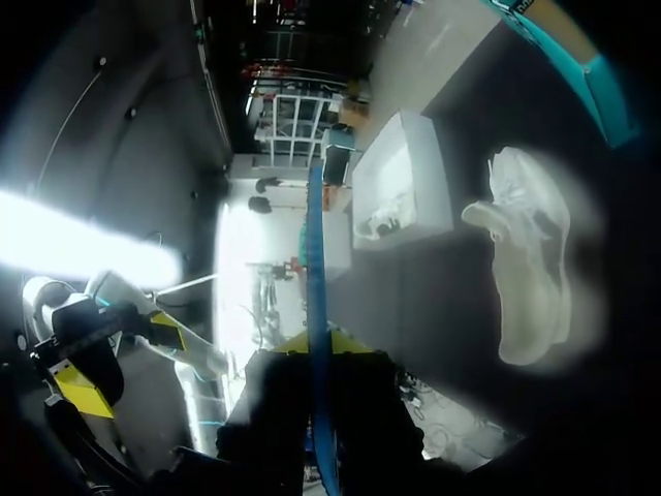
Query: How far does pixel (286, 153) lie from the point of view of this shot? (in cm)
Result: 477.1 centimeters
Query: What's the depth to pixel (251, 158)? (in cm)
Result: 467.0 centimeters
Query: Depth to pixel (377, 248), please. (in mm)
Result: 730 millimeters
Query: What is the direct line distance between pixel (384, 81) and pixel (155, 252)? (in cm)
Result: 391.9 centimeters
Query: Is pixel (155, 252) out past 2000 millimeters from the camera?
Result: Yes
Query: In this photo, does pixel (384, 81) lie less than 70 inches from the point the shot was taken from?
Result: No
